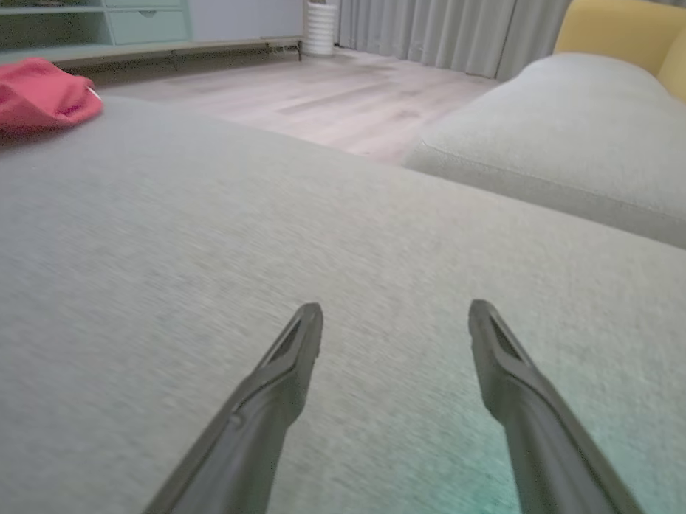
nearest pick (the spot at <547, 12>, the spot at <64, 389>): The spot at <64, 389>.
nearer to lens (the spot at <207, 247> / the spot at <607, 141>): The spot at <207, 247>.
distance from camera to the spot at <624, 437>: 4.1 inches.
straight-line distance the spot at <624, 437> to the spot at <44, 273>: 9.4 inches.
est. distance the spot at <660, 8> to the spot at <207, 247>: 114.0 inches.
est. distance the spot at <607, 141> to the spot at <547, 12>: 128.9 inches.
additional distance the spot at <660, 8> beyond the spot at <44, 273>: 67.3 inches.
